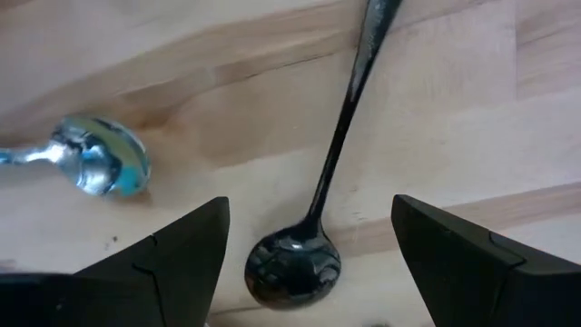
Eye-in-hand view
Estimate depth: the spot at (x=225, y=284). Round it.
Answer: About 17 cm.
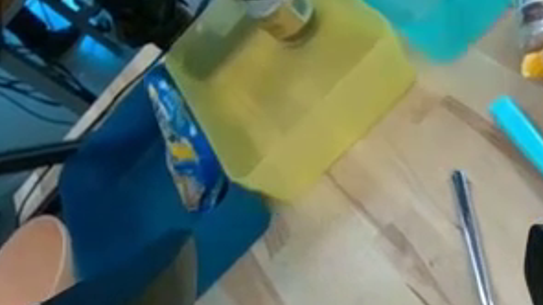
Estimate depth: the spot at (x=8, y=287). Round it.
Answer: About 67 cm.
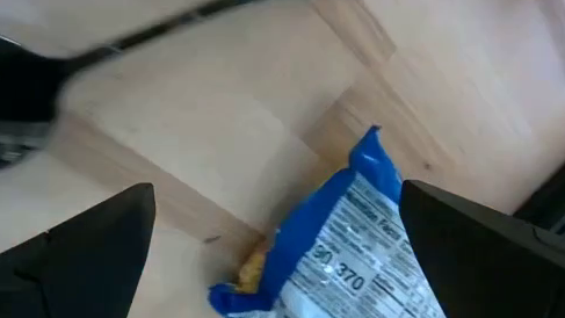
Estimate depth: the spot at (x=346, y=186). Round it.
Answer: About 15 cm.
